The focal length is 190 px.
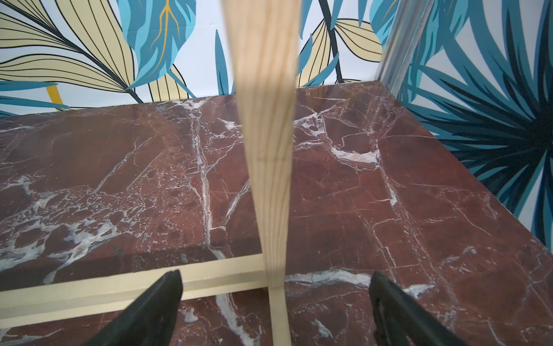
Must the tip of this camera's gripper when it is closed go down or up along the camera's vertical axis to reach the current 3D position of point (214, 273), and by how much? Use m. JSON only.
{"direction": "down", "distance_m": 0.019}

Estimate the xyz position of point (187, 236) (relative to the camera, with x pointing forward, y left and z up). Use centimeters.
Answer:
(20.4, 8.8, -6.5)

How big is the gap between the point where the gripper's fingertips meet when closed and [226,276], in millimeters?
59

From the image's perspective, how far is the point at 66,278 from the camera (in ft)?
0.596

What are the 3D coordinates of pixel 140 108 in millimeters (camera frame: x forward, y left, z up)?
(366, 246, 108)

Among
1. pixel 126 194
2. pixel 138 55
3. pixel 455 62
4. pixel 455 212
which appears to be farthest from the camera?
pixel 138 55

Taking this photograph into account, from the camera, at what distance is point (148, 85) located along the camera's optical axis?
39.5 centimetres

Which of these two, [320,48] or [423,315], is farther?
[320,48]

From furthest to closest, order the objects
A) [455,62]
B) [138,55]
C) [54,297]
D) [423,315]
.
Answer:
[138,55] > [455,62] > [54,297] > [423,315]

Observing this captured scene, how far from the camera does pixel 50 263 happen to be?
7.52 inches

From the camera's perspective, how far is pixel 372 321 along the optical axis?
0.153 metres

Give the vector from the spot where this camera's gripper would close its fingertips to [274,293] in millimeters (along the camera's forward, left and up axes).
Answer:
(51, -2, -36)

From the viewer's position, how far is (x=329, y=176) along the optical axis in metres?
0.248

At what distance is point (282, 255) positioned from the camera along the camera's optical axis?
0.103 m

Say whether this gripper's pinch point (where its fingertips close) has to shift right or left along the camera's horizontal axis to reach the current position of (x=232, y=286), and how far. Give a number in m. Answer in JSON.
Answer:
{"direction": "left", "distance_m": 0.030}

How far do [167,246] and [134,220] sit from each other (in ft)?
0.181

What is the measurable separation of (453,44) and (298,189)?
12.78 inches

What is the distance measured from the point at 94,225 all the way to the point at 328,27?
45.7 centimetres

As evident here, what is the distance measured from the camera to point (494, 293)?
6.38 inches

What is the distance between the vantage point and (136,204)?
231 millimetres

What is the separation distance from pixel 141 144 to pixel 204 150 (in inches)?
4.05

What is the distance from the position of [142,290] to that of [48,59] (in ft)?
1.496

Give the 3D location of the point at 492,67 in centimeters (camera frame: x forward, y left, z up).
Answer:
(25.3, -28.8, 12.5)

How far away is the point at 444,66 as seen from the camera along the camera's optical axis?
0.315 m

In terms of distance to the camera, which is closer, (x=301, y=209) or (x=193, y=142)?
(x=301, y=209)

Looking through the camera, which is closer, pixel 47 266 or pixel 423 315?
pixel 423 315

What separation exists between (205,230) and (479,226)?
28.4 centimetres
